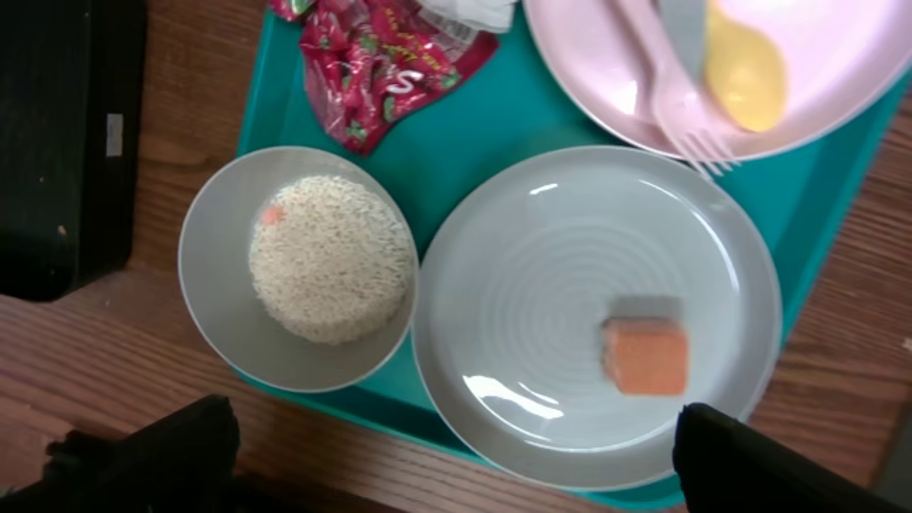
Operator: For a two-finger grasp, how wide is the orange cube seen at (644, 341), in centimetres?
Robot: 4.0 centimetres
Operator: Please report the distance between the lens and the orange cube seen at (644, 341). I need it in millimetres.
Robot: 232 millimetres
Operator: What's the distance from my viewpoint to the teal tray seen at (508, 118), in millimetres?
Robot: 240 millimetres
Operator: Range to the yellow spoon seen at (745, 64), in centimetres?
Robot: 21.7 centimetres
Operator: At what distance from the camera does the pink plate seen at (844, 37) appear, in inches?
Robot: 8.4 inches
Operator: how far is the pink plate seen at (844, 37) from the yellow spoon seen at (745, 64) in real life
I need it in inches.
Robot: 1.7 inches
